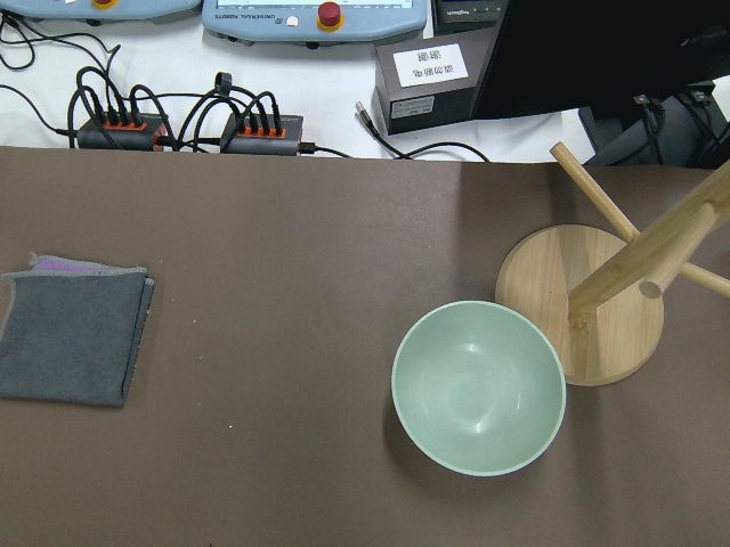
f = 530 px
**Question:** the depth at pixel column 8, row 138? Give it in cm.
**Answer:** 67.7

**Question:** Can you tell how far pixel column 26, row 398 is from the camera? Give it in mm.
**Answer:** 456

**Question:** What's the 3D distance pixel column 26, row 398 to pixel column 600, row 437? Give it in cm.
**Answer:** 49.5

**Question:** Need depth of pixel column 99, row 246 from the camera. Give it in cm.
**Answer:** 51.1

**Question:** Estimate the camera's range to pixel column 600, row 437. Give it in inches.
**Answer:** 17.7

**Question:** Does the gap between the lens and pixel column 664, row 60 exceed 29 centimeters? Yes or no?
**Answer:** yes

